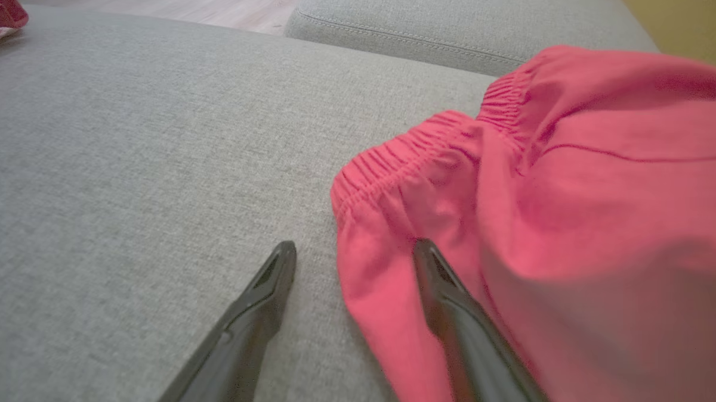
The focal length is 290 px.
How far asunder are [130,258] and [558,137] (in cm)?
15.8

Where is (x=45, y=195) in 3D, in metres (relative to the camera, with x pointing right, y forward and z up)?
(-0.132, 0.116, 0.003)

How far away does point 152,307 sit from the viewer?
0.09 metres

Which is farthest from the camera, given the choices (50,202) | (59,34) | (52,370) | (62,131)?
(59,34)

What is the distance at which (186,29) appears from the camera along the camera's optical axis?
0.837 ft

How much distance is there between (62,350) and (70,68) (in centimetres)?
20.0

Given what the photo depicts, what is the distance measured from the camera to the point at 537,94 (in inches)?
4.99

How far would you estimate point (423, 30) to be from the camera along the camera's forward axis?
15.30 inches

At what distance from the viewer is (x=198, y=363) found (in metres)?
0.06

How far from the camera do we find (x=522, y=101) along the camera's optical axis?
0.13 m

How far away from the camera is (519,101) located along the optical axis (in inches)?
5.21

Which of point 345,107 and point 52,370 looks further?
point 345,107

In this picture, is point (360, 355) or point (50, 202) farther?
point (50, 202)

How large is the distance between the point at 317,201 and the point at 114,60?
19.5 cm

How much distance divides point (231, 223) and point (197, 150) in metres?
0.05

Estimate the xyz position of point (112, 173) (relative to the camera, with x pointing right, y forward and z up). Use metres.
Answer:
(-0.108, 0.126, 0.012)

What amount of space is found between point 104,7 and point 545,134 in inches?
71.46

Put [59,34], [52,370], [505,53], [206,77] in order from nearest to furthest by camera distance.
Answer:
[52,370], [206,77], [59,34], [505,53]

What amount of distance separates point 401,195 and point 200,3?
5.414ft

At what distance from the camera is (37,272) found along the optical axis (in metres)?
0.10

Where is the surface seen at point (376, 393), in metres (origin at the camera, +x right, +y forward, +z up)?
(0.005, 0.080, -0.055)

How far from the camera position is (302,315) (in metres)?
0.09

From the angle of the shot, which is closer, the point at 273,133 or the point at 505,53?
the point at 273,133
